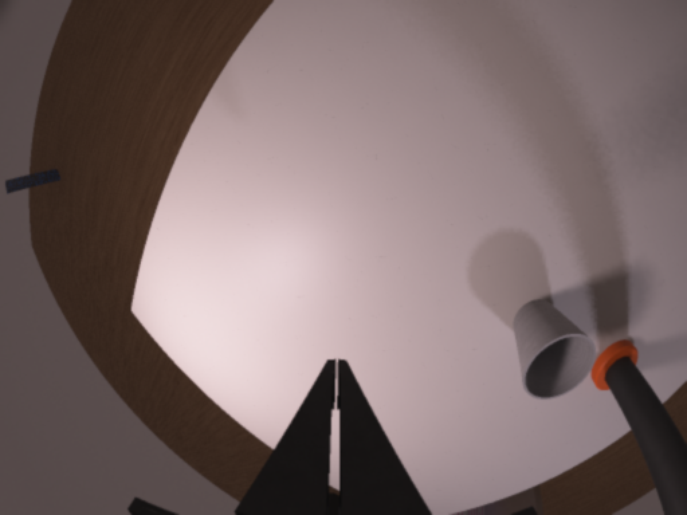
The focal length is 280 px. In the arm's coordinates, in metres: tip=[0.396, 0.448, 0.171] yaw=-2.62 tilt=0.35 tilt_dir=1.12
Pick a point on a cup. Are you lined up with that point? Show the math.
Cup: pixel (558, 357)
Going straight down, the gripper lands at: (388, 253)
Offset right in the picture ≈ 0.233 m
Offset up in the picture ≈ -0.087 m
Picture right, in the arm's axes = (cos(yaw), sin(yaw)) = (cos(-2.62), sin(-2.62)) = (-0.867, -0.498)
Picture up, in the arm's axes = (-sin(yaw), cos(yaw)) = (0.498, -0.867)
Move = offset right × picture right + offset up × picture up = 0.233 × (-0.867, -0.498) + (-0.087) × (0.498, -0.867) = (-0.245, -0.041) m
New position = tip + move = (0.396, 0.448) + (-0.245, -0.041) = (0.151, 0.407) m
Distance to move = √((-0.245)² + (-0.041)²) = 0.248 m
Lined up (within 0.02 m)? 0.248 ≥ 0.02, so no
